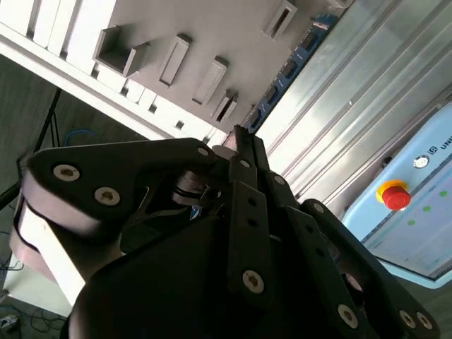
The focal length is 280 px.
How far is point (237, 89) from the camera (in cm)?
33.0
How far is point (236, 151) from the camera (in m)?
0.14
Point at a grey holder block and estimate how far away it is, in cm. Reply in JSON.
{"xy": [176, 53], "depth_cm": 30.5}
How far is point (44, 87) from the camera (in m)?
1.20
